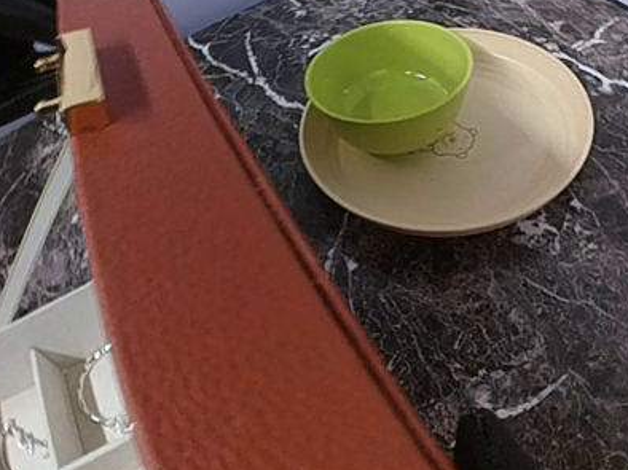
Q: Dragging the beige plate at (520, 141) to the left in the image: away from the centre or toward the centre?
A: Toward the centre
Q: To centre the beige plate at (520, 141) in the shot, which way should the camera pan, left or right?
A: Right
